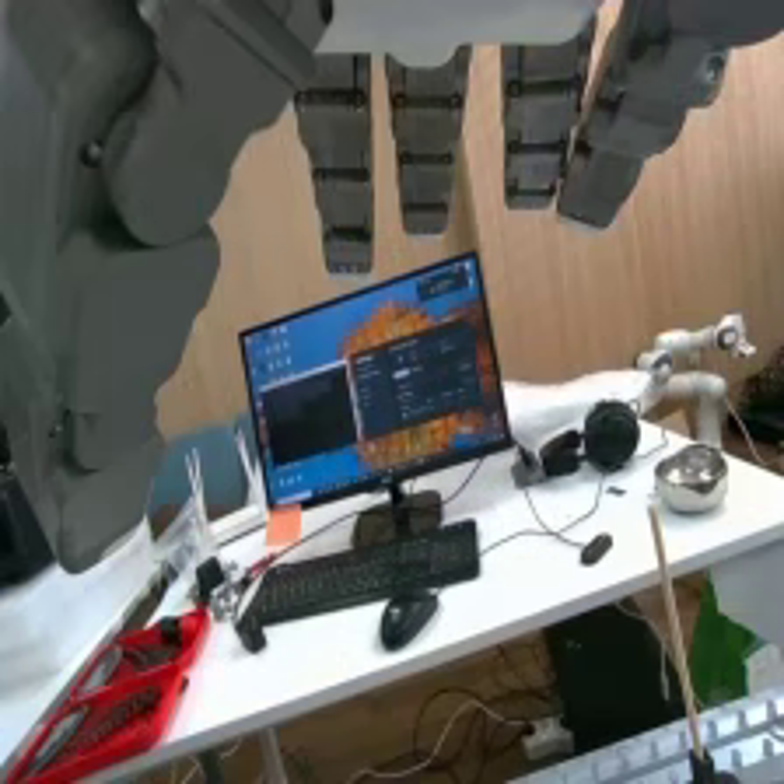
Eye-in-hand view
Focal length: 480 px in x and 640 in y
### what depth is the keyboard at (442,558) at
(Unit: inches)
approximately 33.6 in

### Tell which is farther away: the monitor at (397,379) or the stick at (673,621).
the monitor

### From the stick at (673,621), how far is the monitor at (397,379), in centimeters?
approximately 75.7 cm

